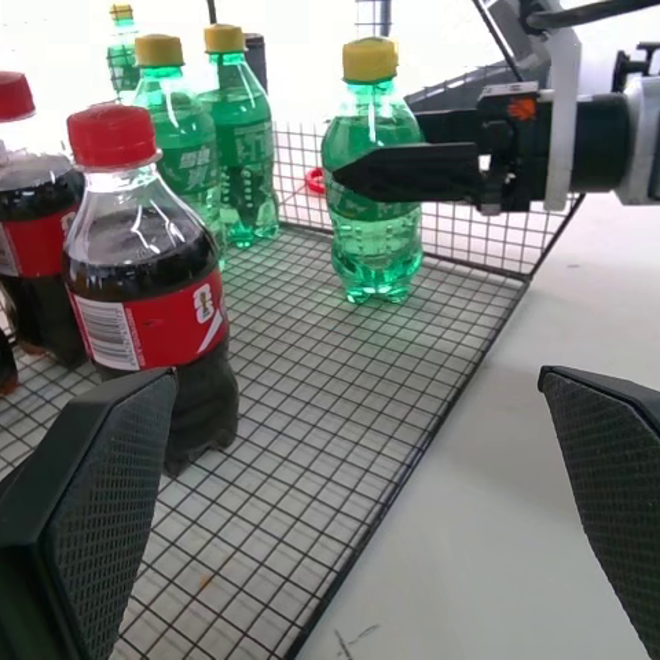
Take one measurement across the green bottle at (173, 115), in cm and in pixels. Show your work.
Physical span ~ 15.0 cm
Edges: (142, 35), (225, 247)
Span in pixels = sqrt((225 - 142)**2 + (247 - 35)**2) = 228 px
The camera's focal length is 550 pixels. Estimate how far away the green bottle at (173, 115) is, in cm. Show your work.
Depth = focal length * physical span / span in pixels = 550 * 15.0 / 228 = 36.2 cm
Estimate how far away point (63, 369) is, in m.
0.324
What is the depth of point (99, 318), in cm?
20.4
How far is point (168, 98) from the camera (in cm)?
33.1
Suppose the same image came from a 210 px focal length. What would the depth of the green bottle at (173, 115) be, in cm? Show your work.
Depth = focal length * physical span / span in pixels = 210 * 15.0 / 228 = 13.8 cm
